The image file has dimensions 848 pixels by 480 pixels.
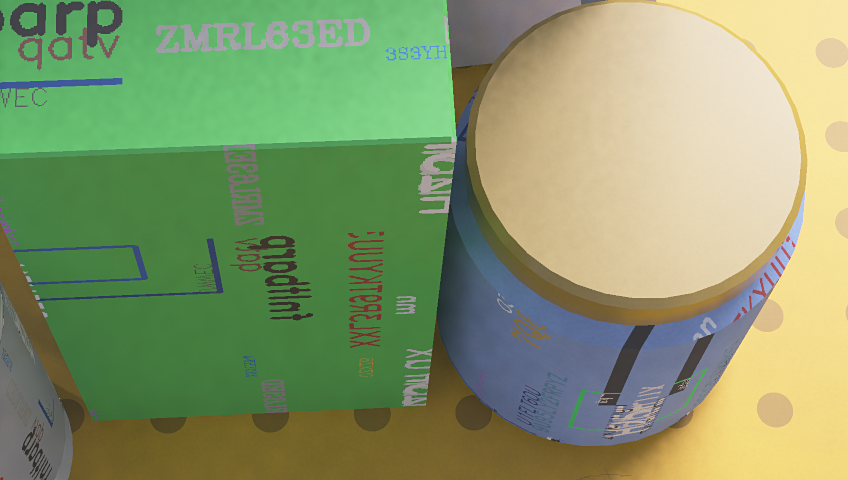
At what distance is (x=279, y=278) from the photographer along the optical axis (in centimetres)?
42.0

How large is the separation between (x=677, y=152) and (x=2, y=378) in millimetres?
166

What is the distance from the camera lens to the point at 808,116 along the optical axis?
56.0 cm

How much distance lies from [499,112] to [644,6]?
47 mm

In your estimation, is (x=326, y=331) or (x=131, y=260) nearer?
(x=131, y=260)

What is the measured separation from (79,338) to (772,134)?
176 mm

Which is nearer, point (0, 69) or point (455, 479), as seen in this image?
point (0, 69)

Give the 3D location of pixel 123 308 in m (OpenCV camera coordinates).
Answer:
(-0.071, 0.016, 0.432)

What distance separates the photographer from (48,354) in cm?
52.2

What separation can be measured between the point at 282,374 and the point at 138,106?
144 mm

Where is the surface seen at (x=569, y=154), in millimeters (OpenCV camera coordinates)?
(34, -20, 430)

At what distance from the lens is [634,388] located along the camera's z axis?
1.517 ft

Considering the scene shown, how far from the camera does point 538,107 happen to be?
1.426 ft

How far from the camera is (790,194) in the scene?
428mm

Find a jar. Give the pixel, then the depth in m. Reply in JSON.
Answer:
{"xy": [616, 219], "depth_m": 0.424}

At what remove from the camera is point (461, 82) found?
1.837 ft

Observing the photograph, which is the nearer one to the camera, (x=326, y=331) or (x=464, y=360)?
(x=326, y=331)

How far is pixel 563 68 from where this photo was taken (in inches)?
17.28
